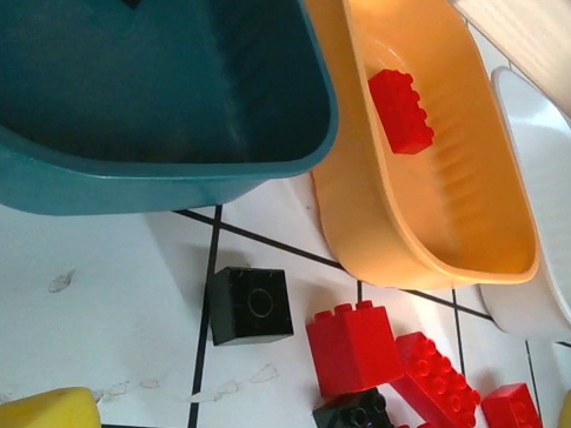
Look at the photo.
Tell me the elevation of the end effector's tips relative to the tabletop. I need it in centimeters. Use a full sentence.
To bring its tips level with the tabletop, the hand must descend 11.9 cm.
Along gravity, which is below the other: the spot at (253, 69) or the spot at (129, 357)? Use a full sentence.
The one that's lower is the spot at (129, 357).
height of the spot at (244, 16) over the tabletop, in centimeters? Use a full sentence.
Relative to the tabletop, the height of the spot at (244, 16) is 3.1 cm.
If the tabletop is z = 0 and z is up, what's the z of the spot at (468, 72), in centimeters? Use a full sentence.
The spot at (468, 72) is 5.3 cm above the tabletop.
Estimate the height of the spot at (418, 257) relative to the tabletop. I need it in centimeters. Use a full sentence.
Relative to the tabletop, the height of the spot at (418, 257) is 6.2 cm.
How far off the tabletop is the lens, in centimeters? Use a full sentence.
The camera is 19.5 cm above the tabletop.
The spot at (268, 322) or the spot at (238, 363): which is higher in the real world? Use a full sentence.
Of the spot at (268, 322) and the spot at (238, 363), the spot at (268, 322) is higher.
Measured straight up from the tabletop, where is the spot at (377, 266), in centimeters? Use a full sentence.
Measured up from the tabletop, the spot at (377, 266) is at 2.9 cm.
